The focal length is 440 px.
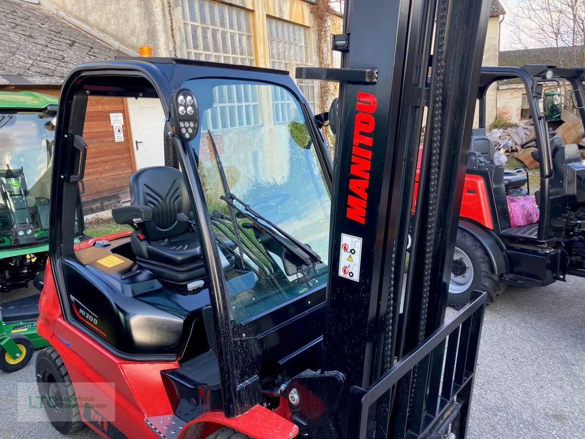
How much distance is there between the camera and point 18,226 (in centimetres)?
480

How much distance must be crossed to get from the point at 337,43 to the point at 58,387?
109 inches

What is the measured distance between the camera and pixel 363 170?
4.92 feet

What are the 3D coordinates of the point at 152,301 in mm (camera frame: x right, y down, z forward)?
(-751, 438, 2373)

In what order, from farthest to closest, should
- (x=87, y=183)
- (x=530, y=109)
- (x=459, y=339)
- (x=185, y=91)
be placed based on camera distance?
(x=87, y=183)
(x=530, y=109)
(x=459, y=339)
(x=185, y=91)

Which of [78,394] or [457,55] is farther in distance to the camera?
[78,394]

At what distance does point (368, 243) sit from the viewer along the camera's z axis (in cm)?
152

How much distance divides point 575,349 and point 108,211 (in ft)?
27.8

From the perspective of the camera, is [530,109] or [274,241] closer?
[274,241]

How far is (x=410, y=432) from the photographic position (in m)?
1.80

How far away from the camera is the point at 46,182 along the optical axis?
17.1 feet

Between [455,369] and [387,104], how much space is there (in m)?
1.32

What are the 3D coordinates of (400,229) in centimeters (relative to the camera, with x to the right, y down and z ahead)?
(39, 3, 161)

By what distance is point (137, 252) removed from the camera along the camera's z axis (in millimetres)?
2895

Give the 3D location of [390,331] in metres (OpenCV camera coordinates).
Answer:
(0.37, 0.43, 1.69)

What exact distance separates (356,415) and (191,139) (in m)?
1.13

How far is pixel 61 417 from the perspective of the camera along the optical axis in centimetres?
290

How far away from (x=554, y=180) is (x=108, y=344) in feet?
13.8

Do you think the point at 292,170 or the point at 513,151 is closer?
the point at 292,170

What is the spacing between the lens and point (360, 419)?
137 centimetres

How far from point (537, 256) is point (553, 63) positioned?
1897 centimetres

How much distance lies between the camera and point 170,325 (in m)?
2.25

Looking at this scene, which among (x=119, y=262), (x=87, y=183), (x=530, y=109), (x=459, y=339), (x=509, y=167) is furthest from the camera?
(x=509, y=167)
